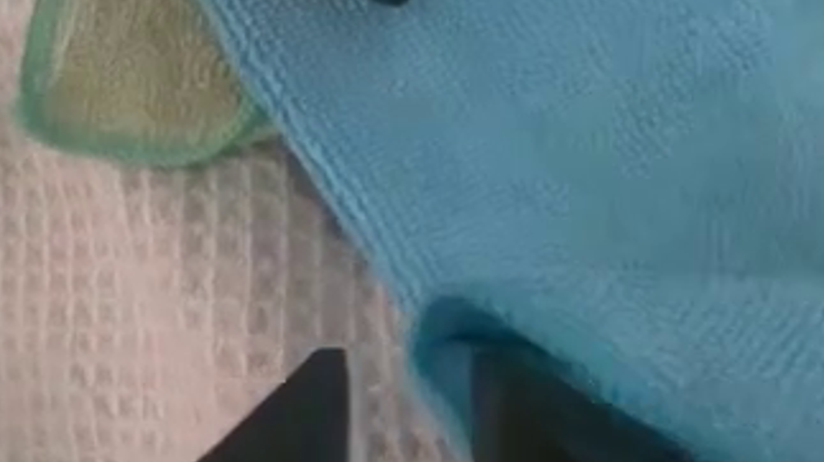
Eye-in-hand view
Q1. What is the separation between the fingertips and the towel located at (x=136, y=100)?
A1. About 8.7 centimeters

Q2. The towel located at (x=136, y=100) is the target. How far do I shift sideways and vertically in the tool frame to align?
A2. Left: 4.9 centimeters; up: 2.3 centimeters

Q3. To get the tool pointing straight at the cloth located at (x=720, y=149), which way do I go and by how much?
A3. Right: 5.4 centimeters; up: 2.1 centimeters

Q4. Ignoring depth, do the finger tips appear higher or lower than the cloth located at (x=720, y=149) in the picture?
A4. Lower

